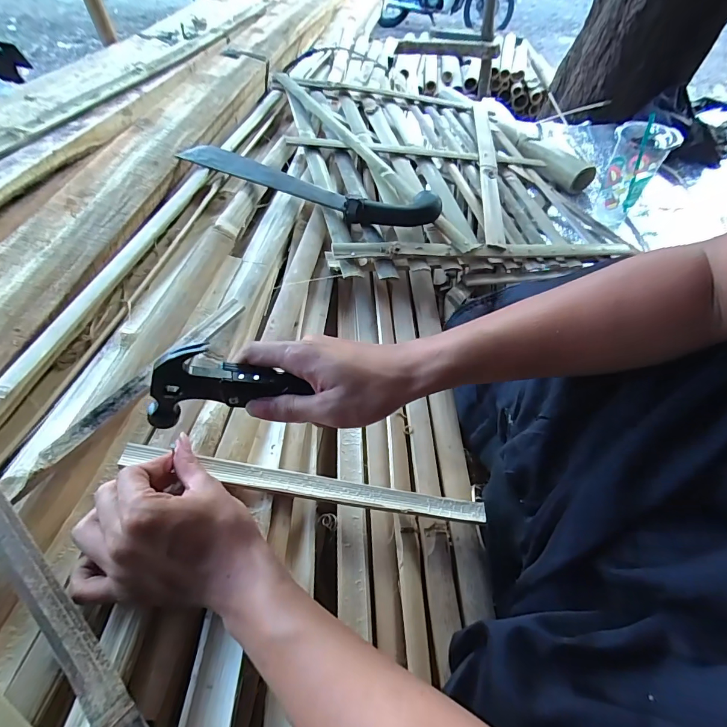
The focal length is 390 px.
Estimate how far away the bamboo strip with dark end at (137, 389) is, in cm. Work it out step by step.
Opposite edges: (1, 489), (232, 299)
Physical span ≈ 26.7 cm
Span in the image = √((232 − 1)² + (489 − 299)²) = 299 px
Depth = focal length × physical span / span in the image = 390 × 26.7 / 299 = 34.8 cm
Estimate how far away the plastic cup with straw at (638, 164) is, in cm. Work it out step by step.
Opposite edges: (663, 124), (594, 217)
Physical span ≈ 20.6 cm
Span in the image = √((663 − 594)² + (217 − 124)²) = 116 px
Depth = focal length × physical span / span in the image = 390 × 20.6 / 116 = 69.3 cm
